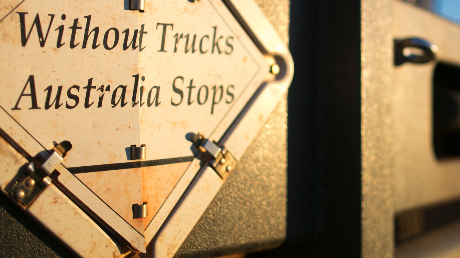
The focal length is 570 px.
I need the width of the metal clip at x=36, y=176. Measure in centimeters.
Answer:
2.5 cm wide.
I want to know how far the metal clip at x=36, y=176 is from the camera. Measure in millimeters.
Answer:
Roughly 438 mm from the viewpoint.
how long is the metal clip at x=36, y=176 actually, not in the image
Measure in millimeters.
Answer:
I'd put the metal clip at x=36, y=176 at 62 mm.
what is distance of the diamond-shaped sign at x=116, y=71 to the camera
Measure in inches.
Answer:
Depth: 18.9 in.
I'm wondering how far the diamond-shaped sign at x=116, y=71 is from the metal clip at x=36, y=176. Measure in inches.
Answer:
About 4.0 in, straight-line.
